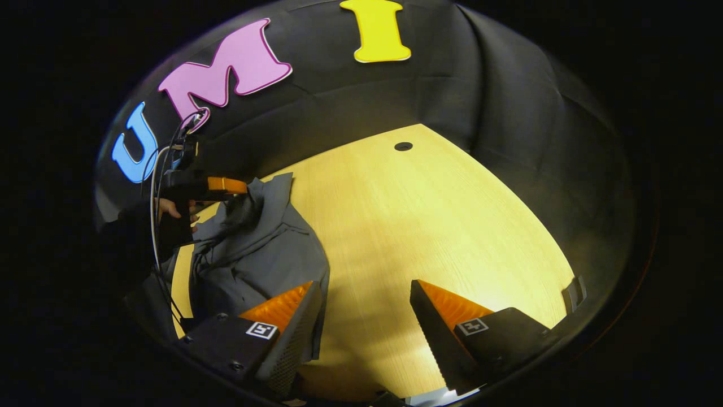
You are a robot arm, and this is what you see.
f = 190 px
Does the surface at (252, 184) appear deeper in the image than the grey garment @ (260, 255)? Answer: Yes.
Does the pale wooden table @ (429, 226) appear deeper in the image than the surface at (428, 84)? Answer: No.
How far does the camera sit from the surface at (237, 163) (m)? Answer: About 0.493 m from the camera.
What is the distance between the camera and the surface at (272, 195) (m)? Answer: Depth: 0.475 m.
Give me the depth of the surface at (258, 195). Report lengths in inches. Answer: It's about 20.4 in away.
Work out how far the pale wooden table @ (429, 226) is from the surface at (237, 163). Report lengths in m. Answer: About 0.610 m.
